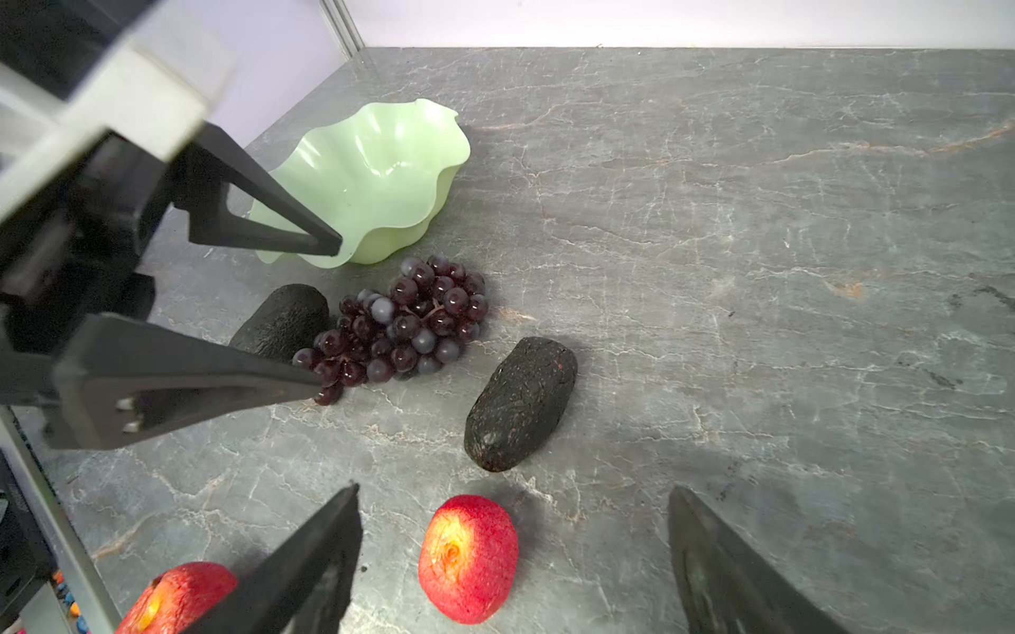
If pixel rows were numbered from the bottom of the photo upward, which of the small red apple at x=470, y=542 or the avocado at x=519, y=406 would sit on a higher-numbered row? The avocado
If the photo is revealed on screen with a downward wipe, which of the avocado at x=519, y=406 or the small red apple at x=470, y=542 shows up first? The avocado
